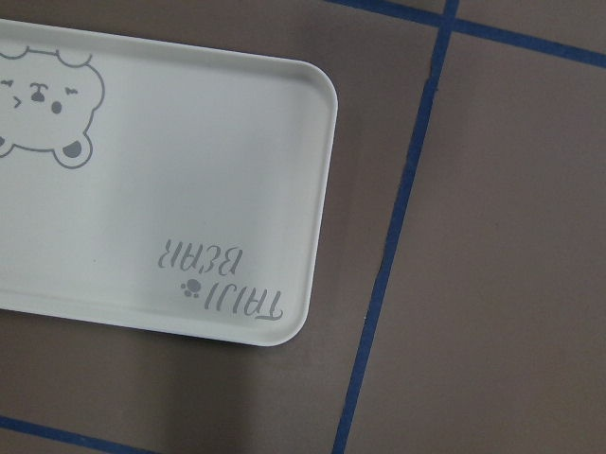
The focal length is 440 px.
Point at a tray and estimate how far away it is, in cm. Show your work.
Location: (165, 165)
Endpoints: (131, 326), (171, 43)
Size in pixels = sqrt((171 - 131)^2 + (326 - 43)^2) = 286 px
Physical size: about 22.6 cm
Distance from the camera = focal length * physical size / size in pixels = 440 * 22.6 / 286 = 34.8 cm
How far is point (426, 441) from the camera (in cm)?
36.4
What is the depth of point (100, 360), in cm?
36.0
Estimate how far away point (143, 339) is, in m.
0.359
